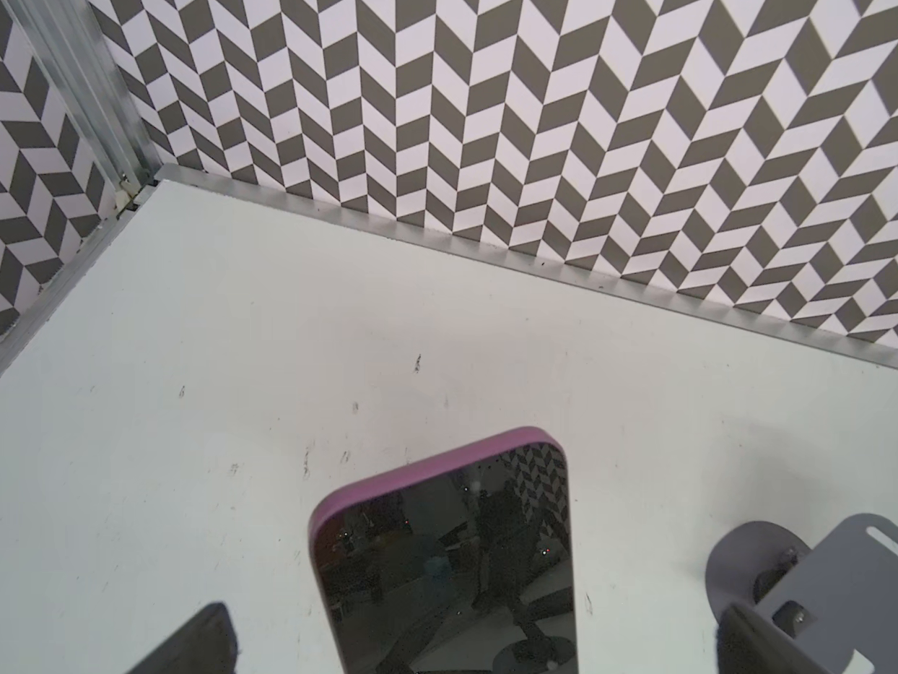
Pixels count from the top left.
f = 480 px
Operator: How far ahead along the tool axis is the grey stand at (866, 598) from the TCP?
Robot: 85 mm
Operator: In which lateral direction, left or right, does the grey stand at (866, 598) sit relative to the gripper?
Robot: Right
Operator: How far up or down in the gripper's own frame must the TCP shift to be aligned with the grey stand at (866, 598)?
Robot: 111 mm down
